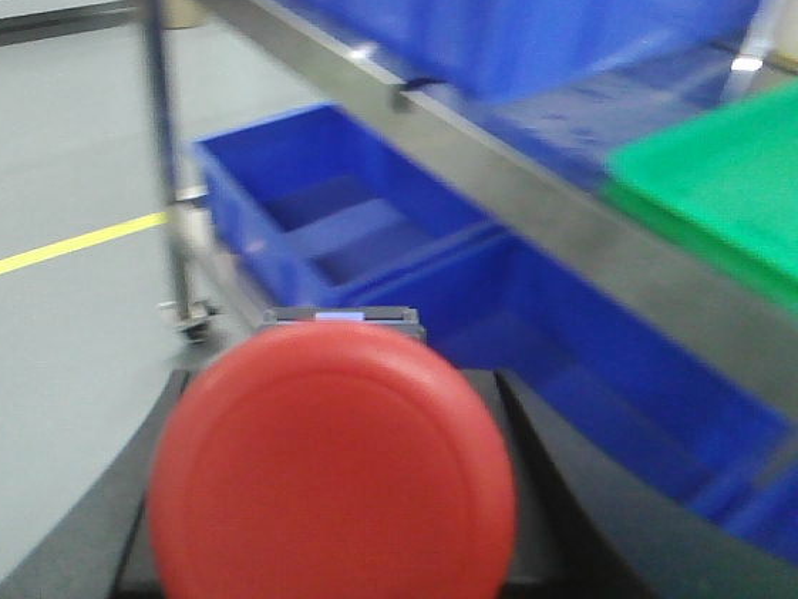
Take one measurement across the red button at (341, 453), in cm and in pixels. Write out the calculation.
Actual span ≈ 4.0 cm
Edge pixels: (157, 453), (507, 453)
Span in pixels = 507 - 157 = 350 px
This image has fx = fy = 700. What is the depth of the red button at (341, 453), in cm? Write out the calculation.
Depth = focal length * actual span / span in pixels = 700 * 4.0 / 350 = 8.0 cm
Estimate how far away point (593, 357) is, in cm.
98.8
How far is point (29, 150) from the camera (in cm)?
229.0
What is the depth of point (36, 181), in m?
2.14
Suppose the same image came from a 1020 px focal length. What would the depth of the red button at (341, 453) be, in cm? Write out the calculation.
Depth = focal length * actual span / span in pixels = 1020 * 4.0 / 350 = 11.7 cm
